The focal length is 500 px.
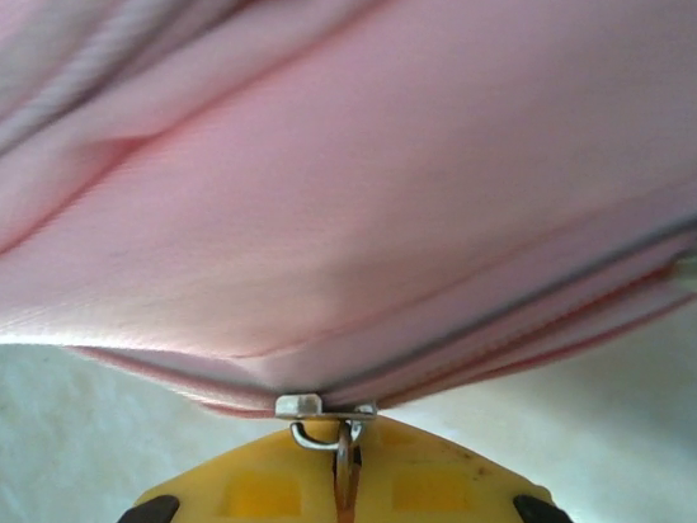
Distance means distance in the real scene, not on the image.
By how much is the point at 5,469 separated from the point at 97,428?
0.08m

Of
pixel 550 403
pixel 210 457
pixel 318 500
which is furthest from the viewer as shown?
pixel 210 457

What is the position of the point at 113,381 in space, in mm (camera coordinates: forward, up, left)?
(207, -50, 98)

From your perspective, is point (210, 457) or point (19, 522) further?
point (19, 522)

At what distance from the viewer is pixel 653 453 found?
0.12m

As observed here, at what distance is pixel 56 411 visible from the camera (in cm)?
22.7

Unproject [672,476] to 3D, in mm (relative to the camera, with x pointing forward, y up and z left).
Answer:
(114, -49, -74)

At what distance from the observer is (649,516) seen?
116 mm

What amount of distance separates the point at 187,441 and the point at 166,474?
19mm

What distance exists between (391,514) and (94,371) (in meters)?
0.19

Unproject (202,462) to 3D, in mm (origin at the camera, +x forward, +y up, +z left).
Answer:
(184, -74, 54)

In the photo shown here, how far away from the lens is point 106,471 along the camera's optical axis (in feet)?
0.69

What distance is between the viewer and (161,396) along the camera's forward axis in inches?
7.60

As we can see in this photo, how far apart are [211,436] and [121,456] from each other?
5.4 cm

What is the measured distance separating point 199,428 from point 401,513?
139mm

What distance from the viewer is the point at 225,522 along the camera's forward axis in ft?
0.19

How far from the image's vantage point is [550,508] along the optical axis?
2.41 inches

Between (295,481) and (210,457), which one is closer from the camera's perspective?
(295,481)

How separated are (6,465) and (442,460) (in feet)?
0.86

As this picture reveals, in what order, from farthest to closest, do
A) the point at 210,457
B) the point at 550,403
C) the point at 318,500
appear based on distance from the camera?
the point at 210,457 > the point at 550,403 > the point at 318,500

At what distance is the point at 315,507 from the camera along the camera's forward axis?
0.206 feet

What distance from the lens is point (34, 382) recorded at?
234 mm

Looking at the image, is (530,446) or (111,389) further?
(111,389)
